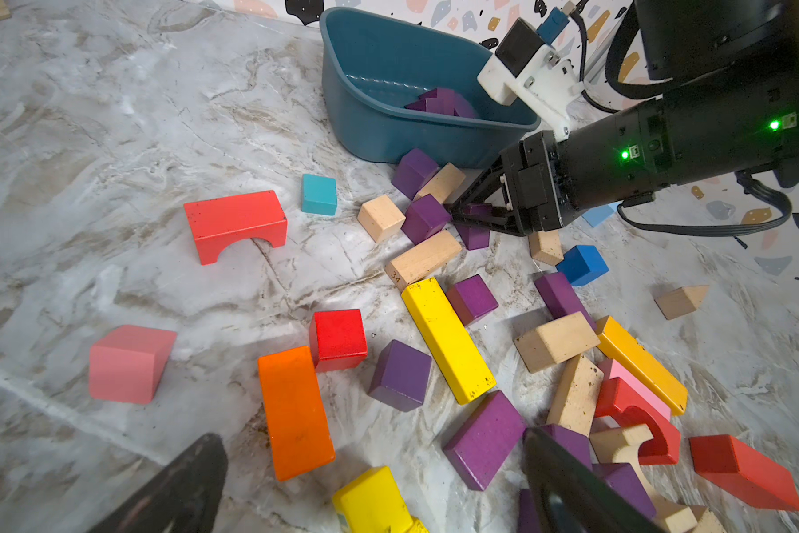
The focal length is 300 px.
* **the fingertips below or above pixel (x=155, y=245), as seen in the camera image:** below
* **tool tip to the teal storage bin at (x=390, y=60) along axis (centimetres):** 35.7
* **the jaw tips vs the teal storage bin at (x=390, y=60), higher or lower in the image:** lower
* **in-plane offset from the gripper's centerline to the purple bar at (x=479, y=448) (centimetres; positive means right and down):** [+6.5, +9.1]
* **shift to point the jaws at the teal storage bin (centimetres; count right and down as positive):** [+1.7, -13.8]
